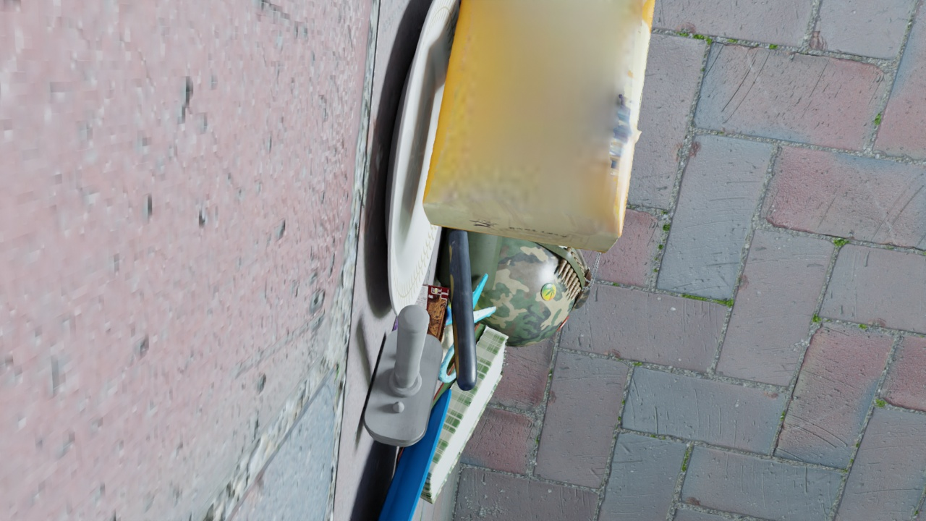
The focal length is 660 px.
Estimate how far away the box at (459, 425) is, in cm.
81.2
